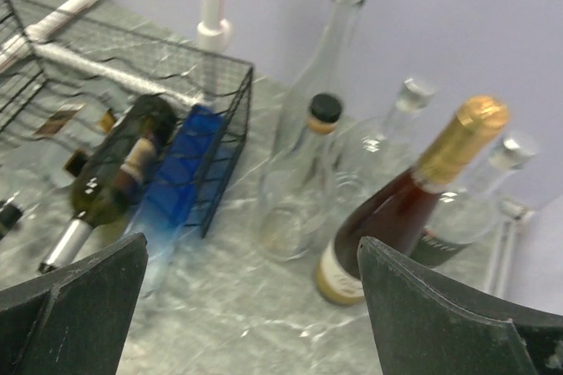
[request] Moving the wine bottle at column 389, row 219 which way, left or right, would make it more off-centre in the picture?
[reply] Right
[request] The embossed gold cap at column 480, row 119 would end up on which side, right or left, if the picture were turned through 180°?
[reply] Left
[request] If this scene were split into depth-ordered layers for compositing, would the layer for the wine bottle at column 389, row 219 sit above the layer for the embossed gold cap at column 480, row 119?
[reply] No
[request] The arm nudges the wine bottle at column 389, row 219 directly toward the embossed gold cap at column 480, row 119. In which image direction does the wine bottle at column 389, row 219 move, right or left?
[reply] Right
[request] If the embossed gold cap at column 480, row 119 and the wine bottle at column 389, row 219 were towed in a line straight toward the camera, would the embossed gold cap at column 480, row 119 be in front?
[reply] Yes
[request] Treated as a south-up map, would the embossed gold cap at column 480, row 119 lie to the north of the wine bottle at column 389, row 219?
[reply] No
